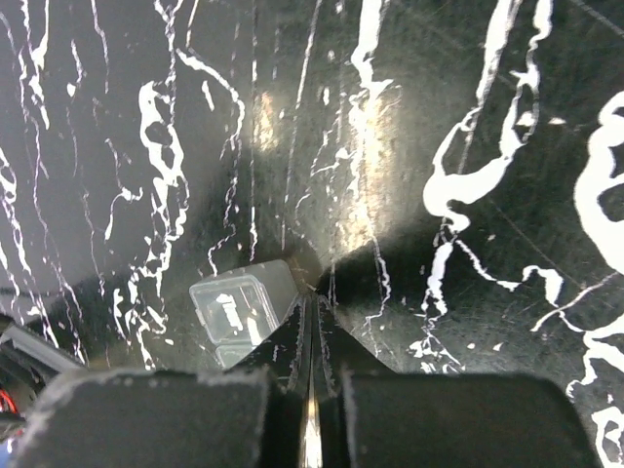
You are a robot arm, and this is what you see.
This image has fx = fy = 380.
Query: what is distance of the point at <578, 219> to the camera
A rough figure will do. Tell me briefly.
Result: Roughly 10 cm.
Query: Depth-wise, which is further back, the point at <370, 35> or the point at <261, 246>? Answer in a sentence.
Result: The point at <261, 246> lies farther out.
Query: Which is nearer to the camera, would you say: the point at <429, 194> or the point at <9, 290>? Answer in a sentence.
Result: The point at <429, 194> is closest.
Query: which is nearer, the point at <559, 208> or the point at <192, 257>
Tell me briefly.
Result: Going with the point at <559, 208>.
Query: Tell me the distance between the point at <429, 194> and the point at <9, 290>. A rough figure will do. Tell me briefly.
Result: Roughly 35 cm in a straight line.
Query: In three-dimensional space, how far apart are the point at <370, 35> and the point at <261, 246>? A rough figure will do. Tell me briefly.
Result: roughly 9 cm
